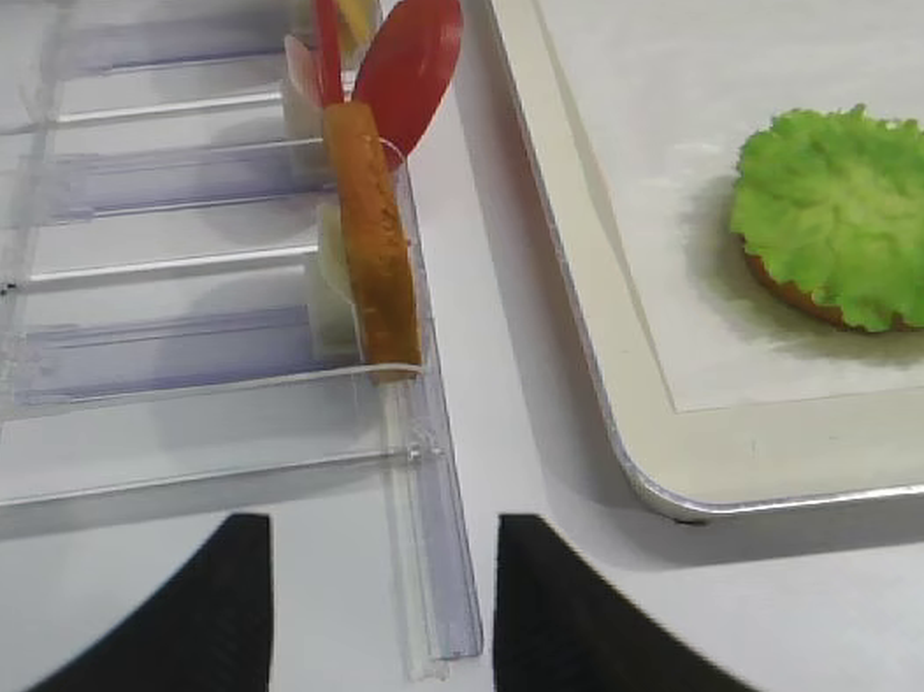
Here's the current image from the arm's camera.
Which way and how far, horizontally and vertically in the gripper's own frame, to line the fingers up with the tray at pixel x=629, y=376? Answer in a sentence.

Move the gripper 3.8 inches right and 2.0 inches down.

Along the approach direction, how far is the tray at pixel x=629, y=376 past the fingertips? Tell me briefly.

Still 8.1 inches.

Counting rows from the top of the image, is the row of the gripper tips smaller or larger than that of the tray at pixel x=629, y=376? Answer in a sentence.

The row number is larger for the gripper tips.

